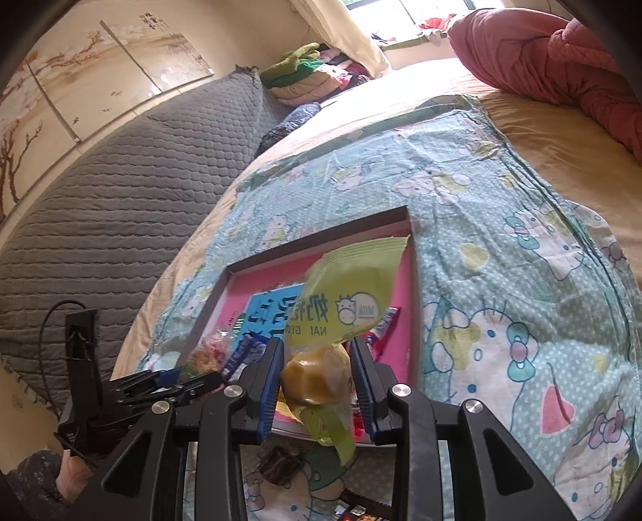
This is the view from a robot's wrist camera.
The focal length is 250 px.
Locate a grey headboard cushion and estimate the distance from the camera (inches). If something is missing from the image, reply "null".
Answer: (120, 192), 23.4 inches
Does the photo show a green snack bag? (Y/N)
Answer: Y.
